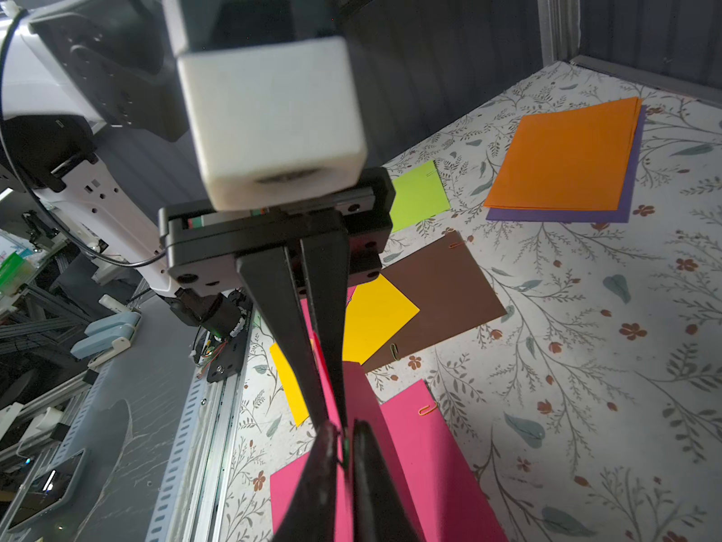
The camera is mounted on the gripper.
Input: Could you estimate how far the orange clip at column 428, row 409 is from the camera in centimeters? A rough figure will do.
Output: 32 cm
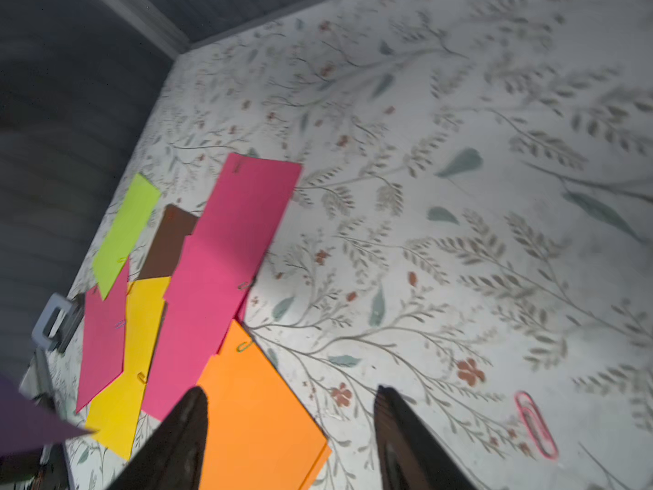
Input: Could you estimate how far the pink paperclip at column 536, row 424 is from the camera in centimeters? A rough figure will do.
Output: 18 cm
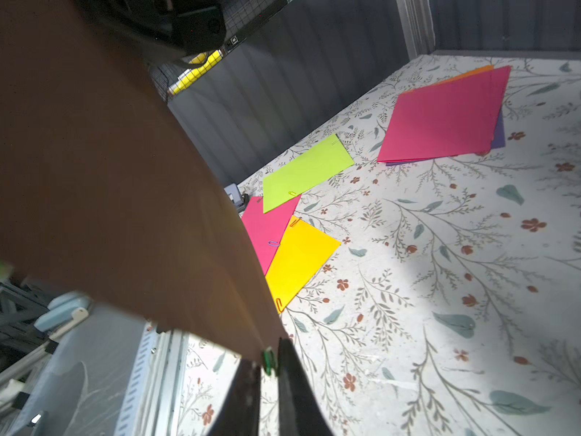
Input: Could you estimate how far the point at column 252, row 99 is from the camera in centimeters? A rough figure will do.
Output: 66 cm
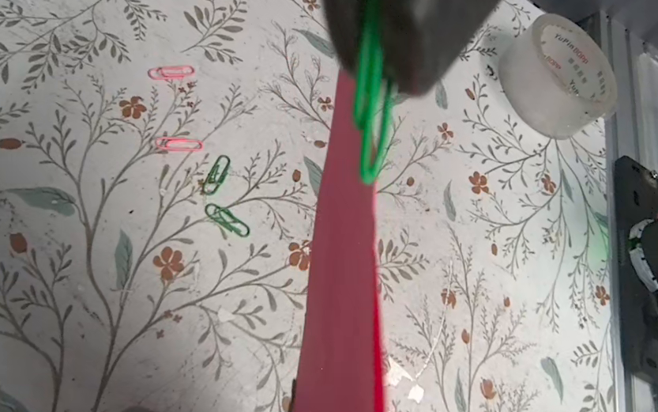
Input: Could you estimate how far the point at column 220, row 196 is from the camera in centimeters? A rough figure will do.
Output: 31 cm
